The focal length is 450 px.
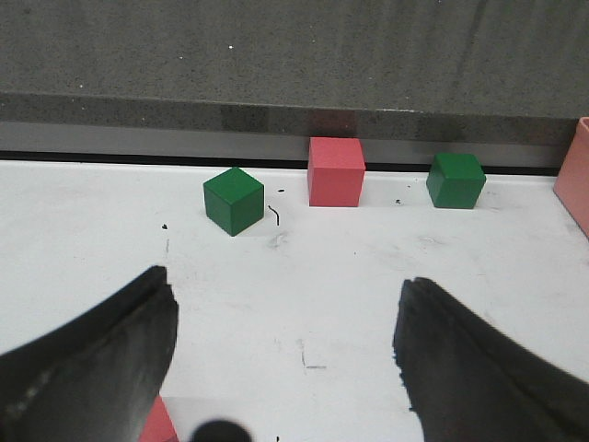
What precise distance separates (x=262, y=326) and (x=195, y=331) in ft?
0.20

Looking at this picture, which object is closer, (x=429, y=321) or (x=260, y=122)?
(x=429, y=321)

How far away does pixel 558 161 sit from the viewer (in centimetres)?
59.0

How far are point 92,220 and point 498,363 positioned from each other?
1.619ft

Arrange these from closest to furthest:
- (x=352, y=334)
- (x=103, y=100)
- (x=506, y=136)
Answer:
(x=352, y=334)
(x=103, y=100)
(x=506, y=136)

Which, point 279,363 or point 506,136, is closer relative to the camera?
point 279,363

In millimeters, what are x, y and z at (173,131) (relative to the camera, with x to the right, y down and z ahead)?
(-147, -84, 548)

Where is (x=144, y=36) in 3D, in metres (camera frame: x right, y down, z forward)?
(-0.210, -0.229, 0.634)

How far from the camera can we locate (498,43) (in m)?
0.69

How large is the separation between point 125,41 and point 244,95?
0.21 metres

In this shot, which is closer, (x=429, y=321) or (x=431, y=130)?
(x=429, y=321)

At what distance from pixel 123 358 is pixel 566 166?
593 mm

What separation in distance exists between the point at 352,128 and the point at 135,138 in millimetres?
265

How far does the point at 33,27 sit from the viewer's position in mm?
635

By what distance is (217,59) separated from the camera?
0.60m

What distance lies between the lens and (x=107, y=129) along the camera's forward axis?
0.55 metres

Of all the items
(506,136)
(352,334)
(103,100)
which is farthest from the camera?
(506,136)

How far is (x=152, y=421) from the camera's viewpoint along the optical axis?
0.969 ft

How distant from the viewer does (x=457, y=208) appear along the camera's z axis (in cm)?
54.6

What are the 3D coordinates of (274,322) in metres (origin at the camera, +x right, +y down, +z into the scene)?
(-0.019, 0.113, 0.416)

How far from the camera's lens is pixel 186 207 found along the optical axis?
0.52m

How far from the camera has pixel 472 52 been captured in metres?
0.66

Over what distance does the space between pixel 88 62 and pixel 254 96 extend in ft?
0.72
